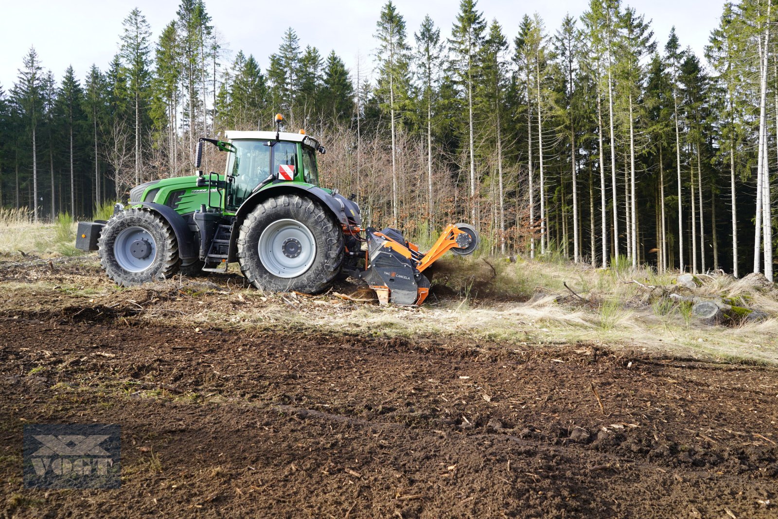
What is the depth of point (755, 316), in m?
6.305
